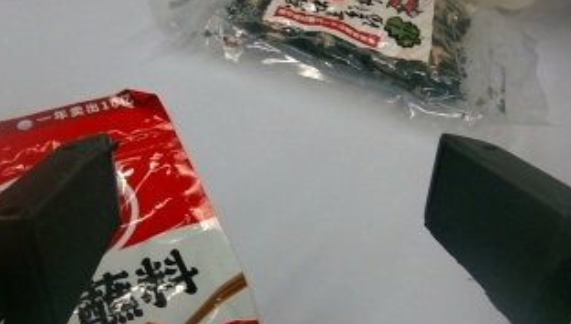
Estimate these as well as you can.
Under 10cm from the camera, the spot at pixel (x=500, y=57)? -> No
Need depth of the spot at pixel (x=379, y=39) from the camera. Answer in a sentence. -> In camera coordinates, the spot at pixel (x=379, y=39) has a depth of 29cm.
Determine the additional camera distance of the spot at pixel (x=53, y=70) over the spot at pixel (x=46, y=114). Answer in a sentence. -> Behind the spot at pixel (x=46, y=114), at a greater camera distance, sits the spot at pixel (x=53, y=70), by 3cm.
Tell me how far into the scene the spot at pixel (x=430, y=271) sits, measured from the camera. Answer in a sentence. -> In this image, the depth of the spot at pixel (x=430, y=271) is roughly 21cm.
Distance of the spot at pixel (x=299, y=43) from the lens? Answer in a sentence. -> From the lens, the spot at pixel (x=299, y=43) is about 28cm away.
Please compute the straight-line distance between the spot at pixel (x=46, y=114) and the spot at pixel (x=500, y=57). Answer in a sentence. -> The direct distance between the spot at pixel (x=46, y=114) and the spot at pixel (x=500, y=57) works out to 32cm.
